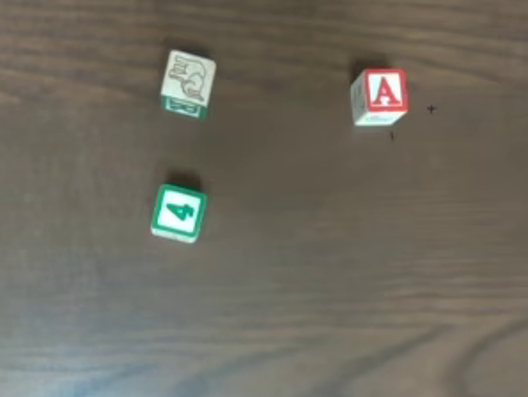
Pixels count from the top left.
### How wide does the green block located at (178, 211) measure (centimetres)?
3.0 cm

